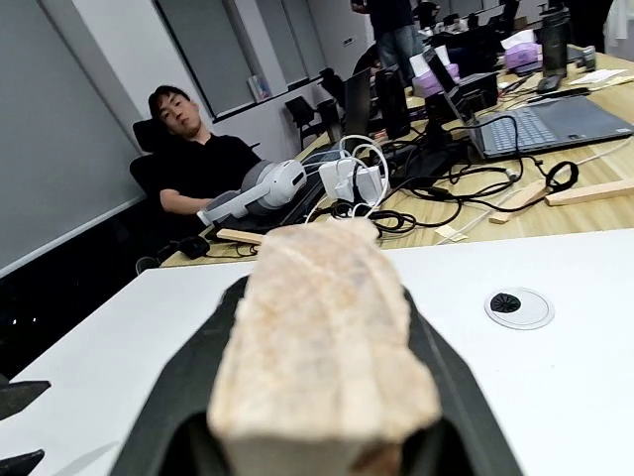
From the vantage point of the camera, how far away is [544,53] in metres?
0.76

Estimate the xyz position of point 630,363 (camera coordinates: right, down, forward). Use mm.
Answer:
(230, 79, 215)

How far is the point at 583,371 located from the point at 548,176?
0.33 m

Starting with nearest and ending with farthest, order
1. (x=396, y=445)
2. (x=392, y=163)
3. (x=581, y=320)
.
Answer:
(x=396, y=445), (x=581, y=320), (x=392, y=163)

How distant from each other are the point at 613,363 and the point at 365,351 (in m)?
0.27

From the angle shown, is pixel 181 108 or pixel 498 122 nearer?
pixel 498 122

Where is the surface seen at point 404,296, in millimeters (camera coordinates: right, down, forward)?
(22, 10, 75)

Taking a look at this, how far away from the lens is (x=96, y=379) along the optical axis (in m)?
0.41

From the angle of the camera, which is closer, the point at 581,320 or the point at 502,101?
the point at 581,320

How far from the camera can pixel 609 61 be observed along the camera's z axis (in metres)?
0.76

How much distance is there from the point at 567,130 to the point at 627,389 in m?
0.51

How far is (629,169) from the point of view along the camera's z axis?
1.311 feet

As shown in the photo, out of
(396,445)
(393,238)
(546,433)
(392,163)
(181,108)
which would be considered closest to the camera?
(396,445)

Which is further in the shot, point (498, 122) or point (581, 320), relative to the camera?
point (498, 122)

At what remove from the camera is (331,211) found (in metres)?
0.56

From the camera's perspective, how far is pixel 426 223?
18.05 inches

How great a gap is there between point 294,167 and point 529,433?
0.55 metres

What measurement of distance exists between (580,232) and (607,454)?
0.24 m

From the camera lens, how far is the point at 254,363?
63 millimetres

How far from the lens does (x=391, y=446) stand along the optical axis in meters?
0.06

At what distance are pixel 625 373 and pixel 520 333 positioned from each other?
0.229 feet

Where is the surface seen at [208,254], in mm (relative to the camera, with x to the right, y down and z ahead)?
(-232, -2, 640)

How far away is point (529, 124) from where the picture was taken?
1.968ft
